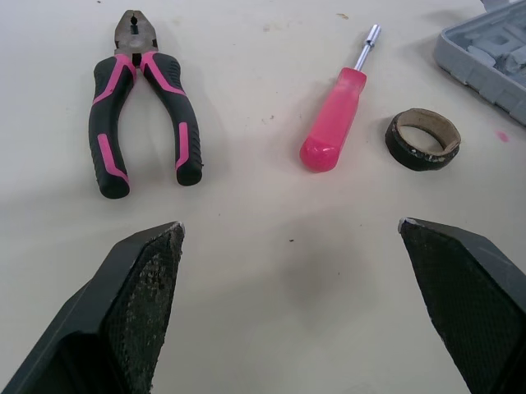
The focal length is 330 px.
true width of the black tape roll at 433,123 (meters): 0.040
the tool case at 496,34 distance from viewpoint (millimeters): 275
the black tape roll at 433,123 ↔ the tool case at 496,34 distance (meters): 0.148
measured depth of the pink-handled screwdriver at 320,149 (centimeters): 17.3
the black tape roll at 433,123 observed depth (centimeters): 20.2
